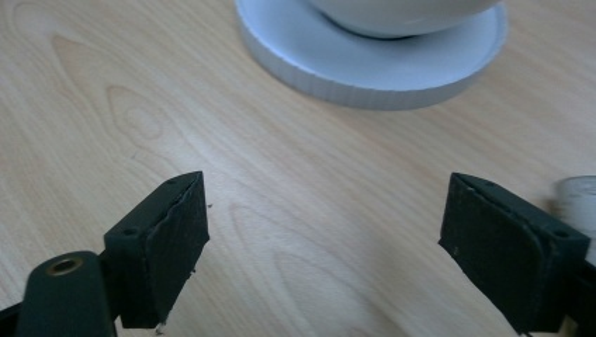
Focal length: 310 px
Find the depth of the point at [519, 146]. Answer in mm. 158 mm.
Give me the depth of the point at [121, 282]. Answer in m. 0.061 m.
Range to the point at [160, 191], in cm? 7.9 cm.
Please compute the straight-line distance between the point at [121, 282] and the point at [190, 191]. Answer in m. 0.027 m.
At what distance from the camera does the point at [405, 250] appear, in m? 0.128 m.
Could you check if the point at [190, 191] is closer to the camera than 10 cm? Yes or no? Yes.
